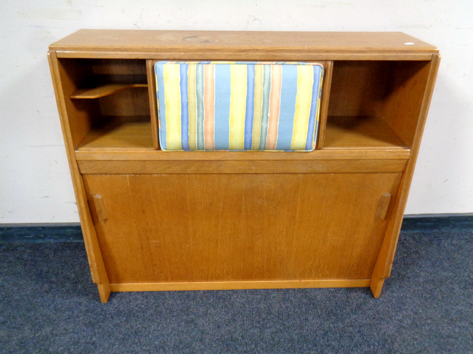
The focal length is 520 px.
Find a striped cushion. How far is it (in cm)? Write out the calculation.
Location: (238, 105)
Edge pixels: (159, 105), (319, 105)
Size in the image = 319 - 159 = 160 px
Physical size ~ 51.3 cm
Depth = focal length * physical size / size in the image = 520 * 51.3 / 160 = 166.7 cm
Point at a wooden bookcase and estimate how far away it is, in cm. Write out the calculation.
Location: (241, 188)
Edge pixels: (71, 168), (414, 160)
Size in the image = sqrt((414 - 71)**2 + (168 - 160)**2) = 343 px
Physical size ~ 123.6 cm
Depth = focal length * physical size / size in the image = 520 * 123.6 / 343 = 187.4 cm
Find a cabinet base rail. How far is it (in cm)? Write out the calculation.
Location: (238, 284)
Edge pixels: (110, 286), (369, 282)
Size in the image = sqrt((369 - 110)**2 + (286 - 282)**2) = 259 px
Physical size ~ 103.6 cm
Depth = focal length * physical size / size in the image = 520 * 103.6 / 259 = 208.0 cm
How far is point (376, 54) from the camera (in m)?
1.625
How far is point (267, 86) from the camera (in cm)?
162.8
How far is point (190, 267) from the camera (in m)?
2.017
